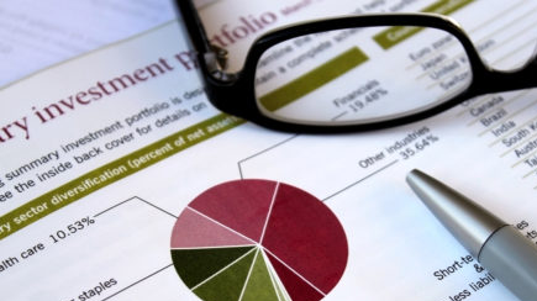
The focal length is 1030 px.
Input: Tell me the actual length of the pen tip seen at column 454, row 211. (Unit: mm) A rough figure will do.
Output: About 22 mm.
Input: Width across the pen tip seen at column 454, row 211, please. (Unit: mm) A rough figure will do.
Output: About 8 mm.
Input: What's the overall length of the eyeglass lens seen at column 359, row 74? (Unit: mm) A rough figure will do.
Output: About 53 mm.
